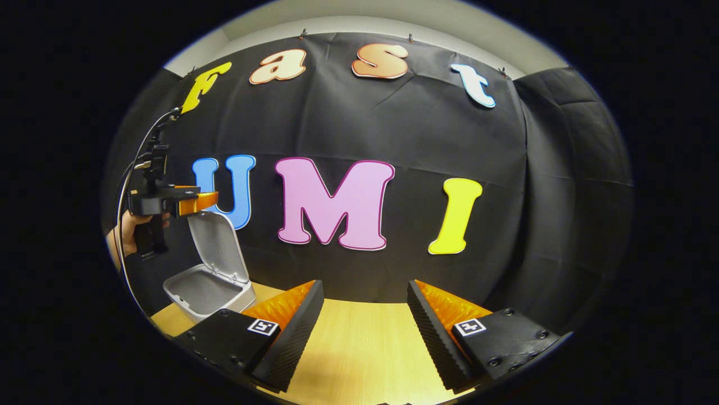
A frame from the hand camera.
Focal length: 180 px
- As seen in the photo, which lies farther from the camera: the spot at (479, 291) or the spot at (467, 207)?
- the spot at (479, 291)
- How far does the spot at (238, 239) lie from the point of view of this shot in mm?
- 567 mm
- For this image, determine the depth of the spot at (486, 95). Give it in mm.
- 434 mm
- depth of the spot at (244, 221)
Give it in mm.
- 536 mm
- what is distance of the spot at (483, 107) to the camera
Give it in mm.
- 449 mm
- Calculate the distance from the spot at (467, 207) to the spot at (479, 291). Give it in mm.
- 542 mm
